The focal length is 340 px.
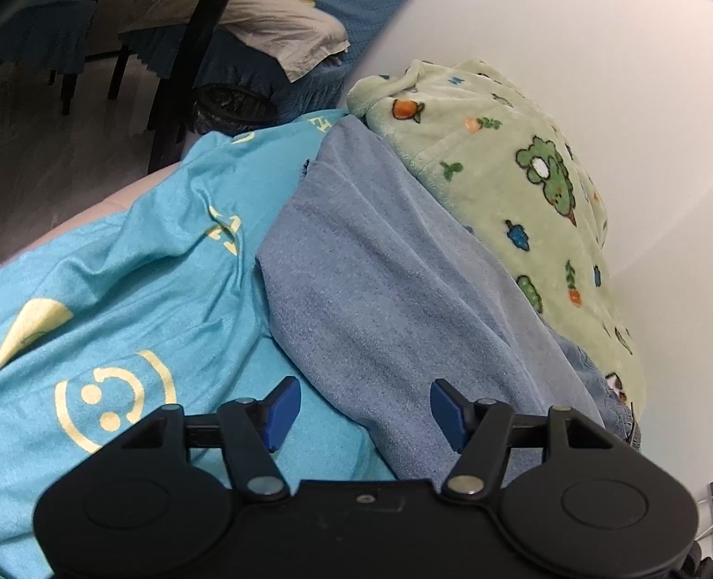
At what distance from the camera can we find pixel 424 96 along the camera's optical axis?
1.770 feet

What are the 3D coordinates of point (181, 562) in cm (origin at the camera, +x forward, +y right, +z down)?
(3.4, -2.8, 4.1)

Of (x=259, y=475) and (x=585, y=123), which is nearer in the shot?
(x=259, y=475)

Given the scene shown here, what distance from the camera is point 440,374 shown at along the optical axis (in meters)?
0.24

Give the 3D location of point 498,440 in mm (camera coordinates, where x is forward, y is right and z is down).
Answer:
(73, 35, 38)

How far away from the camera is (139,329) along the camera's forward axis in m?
0.17

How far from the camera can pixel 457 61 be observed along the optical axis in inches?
34.12

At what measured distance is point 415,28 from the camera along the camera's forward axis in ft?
2.78

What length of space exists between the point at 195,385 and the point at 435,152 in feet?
1.63

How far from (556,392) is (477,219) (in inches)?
11.73

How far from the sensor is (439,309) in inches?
10.04

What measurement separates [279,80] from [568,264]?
0.76 m

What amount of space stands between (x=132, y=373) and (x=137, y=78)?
1.44 meters

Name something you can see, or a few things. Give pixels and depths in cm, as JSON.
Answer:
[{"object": "white wall", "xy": [586, 62], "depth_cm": 69.8}, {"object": "teal bedsheet", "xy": [131, 276], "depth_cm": 18.3}]

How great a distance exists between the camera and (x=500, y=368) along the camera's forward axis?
0.820 ft

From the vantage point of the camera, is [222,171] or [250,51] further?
[250,51]

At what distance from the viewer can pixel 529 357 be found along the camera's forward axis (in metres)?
0.31

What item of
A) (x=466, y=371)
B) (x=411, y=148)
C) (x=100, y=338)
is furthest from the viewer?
(x=411, y=148)
